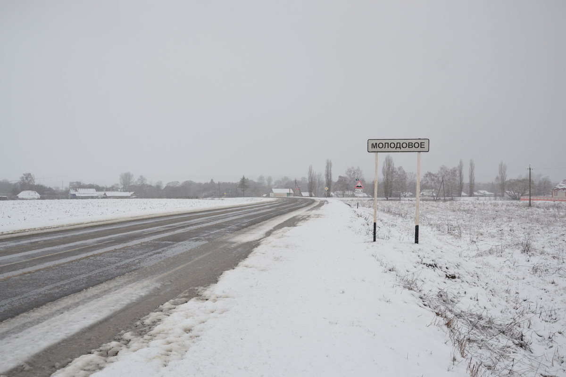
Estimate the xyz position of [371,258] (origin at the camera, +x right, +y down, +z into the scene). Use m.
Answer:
(2.50, 1.98, 7.35)

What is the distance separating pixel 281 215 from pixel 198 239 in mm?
9778

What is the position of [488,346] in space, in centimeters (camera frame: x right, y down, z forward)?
(354, 272, 450)

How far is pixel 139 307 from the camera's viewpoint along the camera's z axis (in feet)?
13.3

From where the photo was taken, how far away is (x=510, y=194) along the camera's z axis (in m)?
70.9

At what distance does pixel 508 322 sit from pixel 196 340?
697cm

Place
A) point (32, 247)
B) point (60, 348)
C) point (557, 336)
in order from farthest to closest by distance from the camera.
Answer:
point (32, 247), point (557, 336), point (60, 348)

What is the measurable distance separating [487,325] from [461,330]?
119 cm

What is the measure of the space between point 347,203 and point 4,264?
36.6 m

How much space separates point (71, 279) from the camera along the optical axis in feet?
17.2

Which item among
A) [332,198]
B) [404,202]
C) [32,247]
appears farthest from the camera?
[332,198]

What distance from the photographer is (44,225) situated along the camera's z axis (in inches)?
516

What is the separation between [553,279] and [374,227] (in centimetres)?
572

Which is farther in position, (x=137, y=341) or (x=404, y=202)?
(x=404, y=202)

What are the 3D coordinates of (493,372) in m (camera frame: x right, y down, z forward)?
(2.91, 2.55, 3.62)

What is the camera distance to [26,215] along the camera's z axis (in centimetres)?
1756

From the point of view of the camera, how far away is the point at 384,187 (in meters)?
74.1

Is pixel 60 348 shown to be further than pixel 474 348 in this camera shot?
No

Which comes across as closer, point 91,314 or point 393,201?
point 91,314

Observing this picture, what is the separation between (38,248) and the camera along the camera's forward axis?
8.07 metres

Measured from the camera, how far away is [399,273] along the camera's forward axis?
6648mm

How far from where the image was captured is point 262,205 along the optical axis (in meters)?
31.8

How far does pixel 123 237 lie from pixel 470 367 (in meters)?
10.5
